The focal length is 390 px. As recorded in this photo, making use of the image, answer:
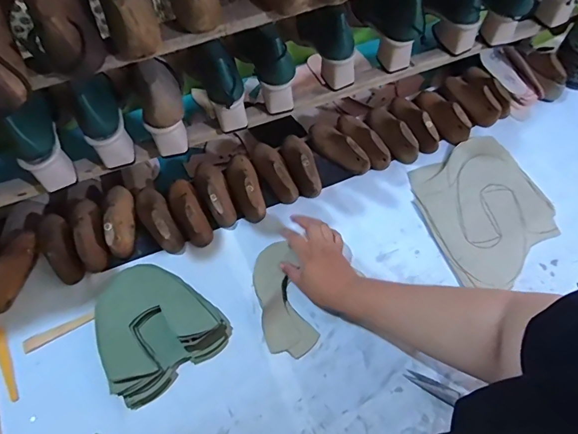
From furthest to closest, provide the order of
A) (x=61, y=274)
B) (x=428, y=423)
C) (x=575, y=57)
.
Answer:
(x=575, y=57)
(x=61, y=274)
(x=428, y=423)

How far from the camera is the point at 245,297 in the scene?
646 millimetres

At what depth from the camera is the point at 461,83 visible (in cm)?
78.2

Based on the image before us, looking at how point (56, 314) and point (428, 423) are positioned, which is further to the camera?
point (56, 314)

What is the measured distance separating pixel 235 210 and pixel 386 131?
1.034 feet

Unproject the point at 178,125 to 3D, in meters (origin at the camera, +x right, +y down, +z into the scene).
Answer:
(-0.168, -0.139, 0.608)

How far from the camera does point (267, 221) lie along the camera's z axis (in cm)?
69.1

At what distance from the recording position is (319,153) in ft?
2.454

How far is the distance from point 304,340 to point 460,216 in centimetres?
34.1

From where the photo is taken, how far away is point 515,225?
2.186ft

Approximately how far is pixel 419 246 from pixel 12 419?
26.52 inches

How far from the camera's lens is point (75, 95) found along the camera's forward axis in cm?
54.4

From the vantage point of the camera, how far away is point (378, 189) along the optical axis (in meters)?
0.724

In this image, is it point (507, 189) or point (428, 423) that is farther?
point (507, 189)

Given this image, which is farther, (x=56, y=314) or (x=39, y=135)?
(x=56, y=314)

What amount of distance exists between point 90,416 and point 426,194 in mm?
637

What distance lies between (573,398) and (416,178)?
0.525 meters

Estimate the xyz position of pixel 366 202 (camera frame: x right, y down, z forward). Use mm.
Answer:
(142, -26, 710)

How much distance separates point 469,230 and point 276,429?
1.454ft

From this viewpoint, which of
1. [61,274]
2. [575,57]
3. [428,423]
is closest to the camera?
[428,423]

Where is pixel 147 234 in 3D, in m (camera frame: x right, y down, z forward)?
(-0.245, 0.031, 0.692)

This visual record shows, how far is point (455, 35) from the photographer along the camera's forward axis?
0.683m

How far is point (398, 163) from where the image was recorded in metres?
0.738
